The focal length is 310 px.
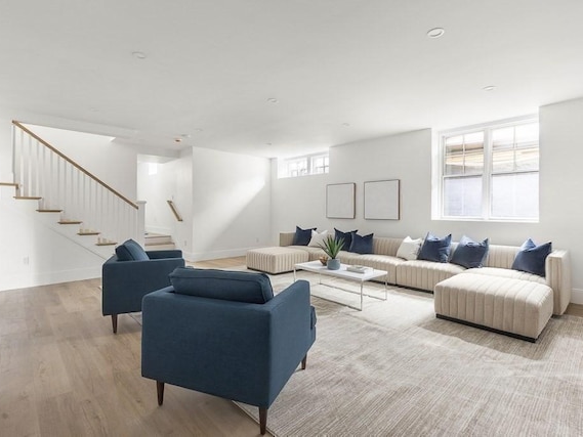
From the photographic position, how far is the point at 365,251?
5566mm

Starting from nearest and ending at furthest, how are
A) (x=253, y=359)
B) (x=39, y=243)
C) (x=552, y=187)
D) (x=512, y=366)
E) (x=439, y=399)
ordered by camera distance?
(x=253, y=359), (x=439, y=399), (x=512, y=366), (x=552, y=187), (x=39, y=243)

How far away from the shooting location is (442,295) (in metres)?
3.32

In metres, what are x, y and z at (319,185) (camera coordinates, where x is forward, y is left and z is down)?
(7.34, -0.66, -0.79)

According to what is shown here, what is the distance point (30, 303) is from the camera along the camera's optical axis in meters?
4.02

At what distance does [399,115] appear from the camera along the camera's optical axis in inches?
181

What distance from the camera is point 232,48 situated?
277 cm

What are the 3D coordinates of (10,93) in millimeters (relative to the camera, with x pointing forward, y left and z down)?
(3916, 3527, -1572)

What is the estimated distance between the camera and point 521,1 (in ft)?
6.86

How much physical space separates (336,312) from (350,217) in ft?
10.9

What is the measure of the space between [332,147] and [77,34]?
5157 mm

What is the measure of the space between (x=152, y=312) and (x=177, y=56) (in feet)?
7.84

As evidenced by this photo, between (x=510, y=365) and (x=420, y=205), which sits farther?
(x=420, y=205)

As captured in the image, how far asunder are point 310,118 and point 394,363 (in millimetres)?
3652

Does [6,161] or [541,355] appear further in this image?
[6,161]

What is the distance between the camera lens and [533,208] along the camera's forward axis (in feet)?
14.5

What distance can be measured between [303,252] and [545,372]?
13.3ft

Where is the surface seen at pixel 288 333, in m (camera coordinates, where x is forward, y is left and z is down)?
(1.79, 0.02, 0.67)

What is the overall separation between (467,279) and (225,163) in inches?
234

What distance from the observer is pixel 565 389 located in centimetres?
206

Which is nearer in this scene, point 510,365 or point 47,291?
point 510,365

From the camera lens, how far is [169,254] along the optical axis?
3986 millimetres

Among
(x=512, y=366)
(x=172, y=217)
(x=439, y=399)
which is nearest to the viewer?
(x=439, y=399)
